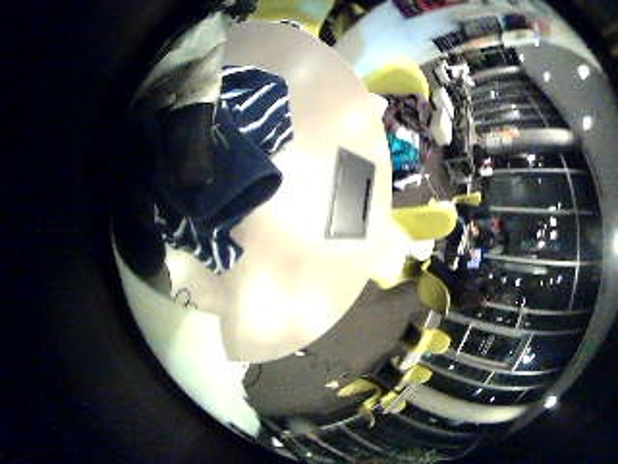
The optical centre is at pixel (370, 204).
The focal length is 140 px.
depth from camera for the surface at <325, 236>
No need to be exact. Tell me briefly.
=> About 33 centimetres from the camera.
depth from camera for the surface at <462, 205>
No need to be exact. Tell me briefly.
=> About 193 centimetres from the camera.
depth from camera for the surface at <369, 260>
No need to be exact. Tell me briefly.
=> About 43 centimetres from the camera.
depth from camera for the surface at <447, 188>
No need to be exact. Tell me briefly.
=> About 288 centimetres from the camera.
